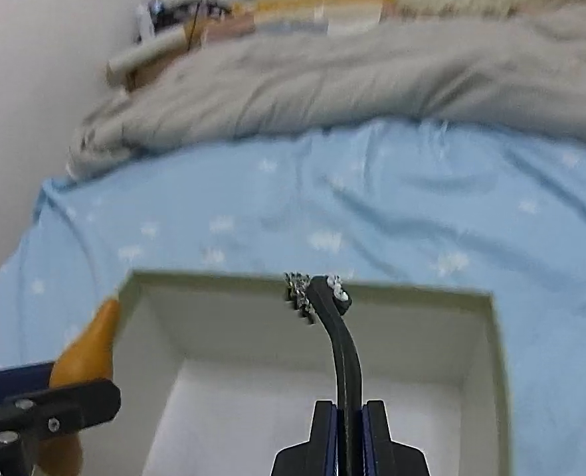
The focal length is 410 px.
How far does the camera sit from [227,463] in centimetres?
26.4

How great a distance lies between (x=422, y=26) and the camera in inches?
38.49

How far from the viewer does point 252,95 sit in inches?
25.24

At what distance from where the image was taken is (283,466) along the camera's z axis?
8.4 cm

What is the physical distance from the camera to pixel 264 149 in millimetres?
620

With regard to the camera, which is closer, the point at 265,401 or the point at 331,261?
the point at 265,401

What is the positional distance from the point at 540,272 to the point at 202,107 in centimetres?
58.9

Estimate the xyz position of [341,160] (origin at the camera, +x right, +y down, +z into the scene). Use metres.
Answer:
(0.063, -0.104, 0.538)

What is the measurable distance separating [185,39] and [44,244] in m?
1.131

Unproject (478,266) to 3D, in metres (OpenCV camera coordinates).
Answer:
(0.175, 0.023, 0.360)

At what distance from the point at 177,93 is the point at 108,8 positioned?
0.993 meters

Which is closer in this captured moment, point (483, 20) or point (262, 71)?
point (262, 71)

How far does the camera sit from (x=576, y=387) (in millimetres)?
246

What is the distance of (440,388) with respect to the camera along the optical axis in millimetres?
277

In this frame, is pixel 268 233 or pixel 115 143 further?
pixel 115 143

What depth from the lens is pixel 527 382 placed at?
0.262 metres

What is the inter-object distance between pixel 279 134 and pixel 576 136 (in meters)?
0.465
